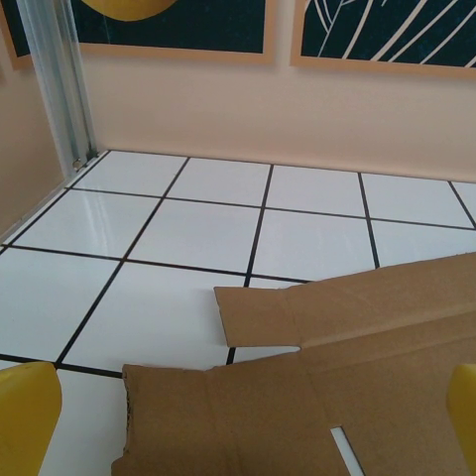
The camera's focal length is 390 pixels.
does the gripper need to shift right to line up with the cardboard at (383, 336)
Yep
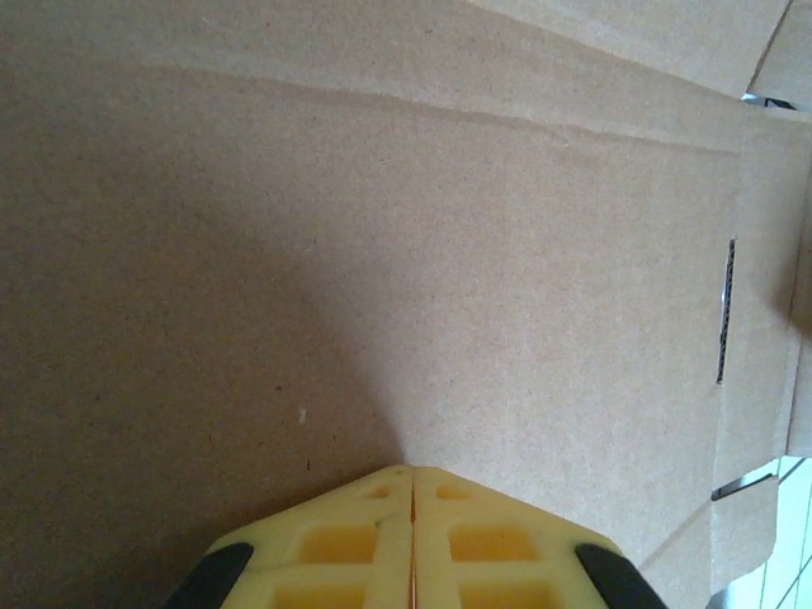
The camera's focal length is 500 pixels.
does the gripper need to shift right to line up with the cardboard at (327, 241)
Nope
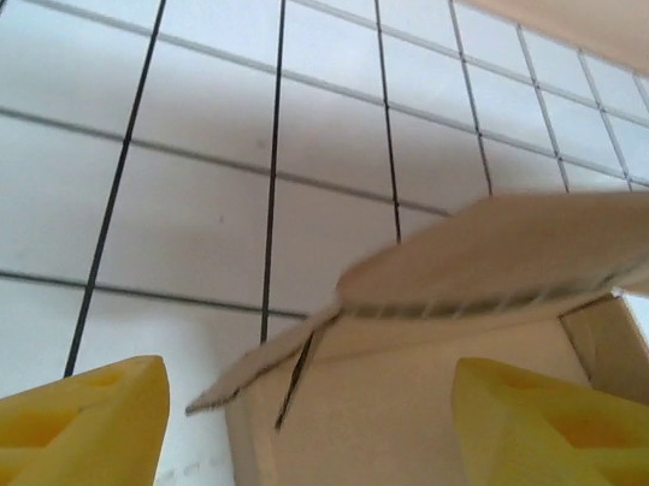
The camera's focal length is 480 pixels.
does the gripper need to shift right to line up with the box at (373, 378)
Yep
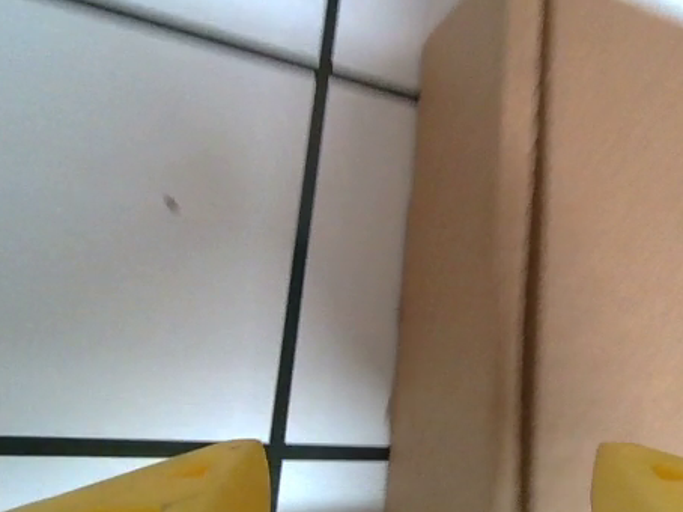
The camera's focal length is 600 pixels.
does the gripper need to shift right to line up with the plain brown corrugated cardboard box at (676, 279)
Yep
